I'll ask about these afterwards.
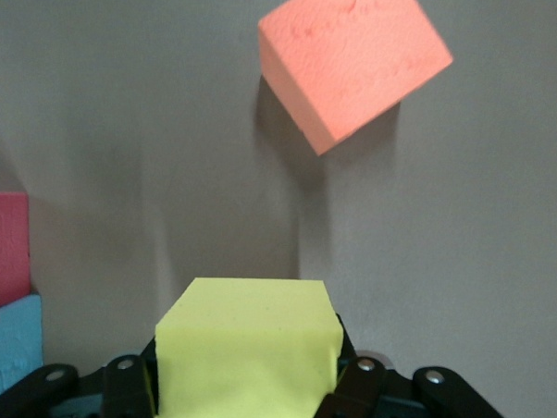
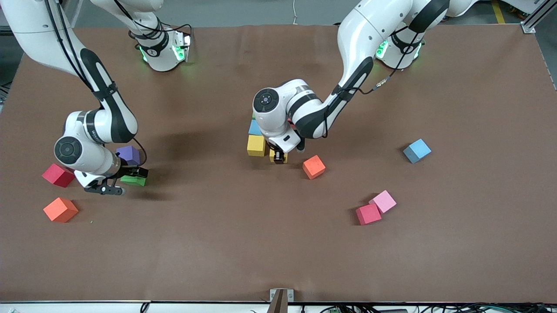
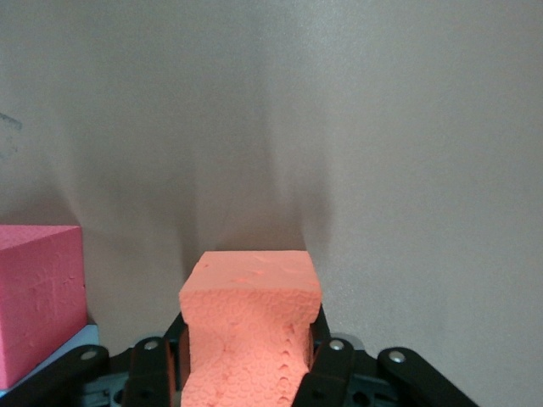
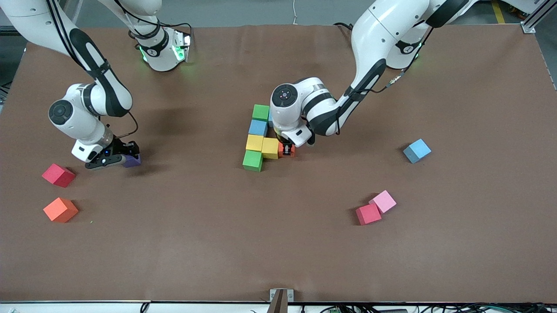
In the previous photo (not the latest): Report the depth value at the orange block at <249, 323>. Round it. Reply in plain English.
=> Maybe 13 cm.
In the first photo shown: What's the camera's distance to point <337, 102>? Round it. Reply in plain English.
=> It's 15 cm away.
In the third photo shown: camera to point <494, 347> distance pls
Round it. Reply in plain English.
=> Estimated at 20 cm.
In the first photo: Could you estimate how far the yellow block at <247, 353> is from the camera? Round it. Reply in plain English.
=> The yellow block at <247, 353> sits about 11 cm away.
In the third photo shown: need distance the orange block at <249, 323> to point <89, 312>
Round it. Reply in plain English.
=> Roughly 12 cm in a straight line.
